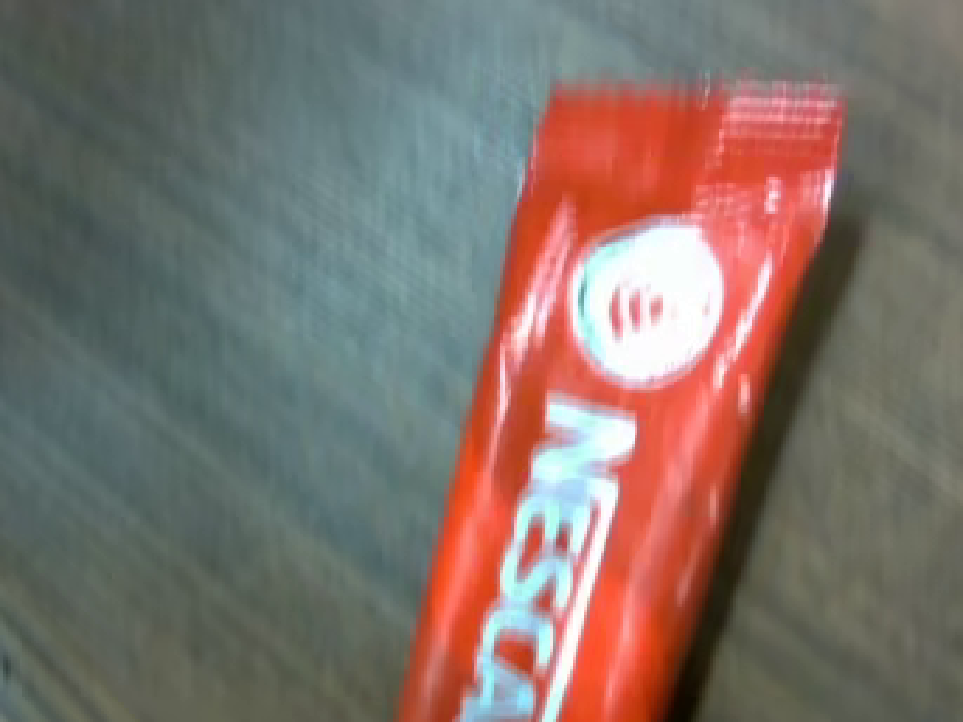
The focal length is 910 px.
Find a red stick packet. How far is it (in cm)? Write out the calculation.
Position in the image: (680, 175)
Opposite edges: (449, 502), (711, 567)
Size in pixels = √((711 − 449)² + (567 − 502)²) = 270 px
True size ≈ 2.8 cm
Distance from the camera = focal length × true size / size in pixels = 910 × 2.8 / 270 = 9.4 cm
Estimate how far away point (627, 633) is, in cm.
9.2
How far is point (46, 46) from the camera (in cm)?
12.2
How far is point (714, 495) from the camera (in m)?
0.091
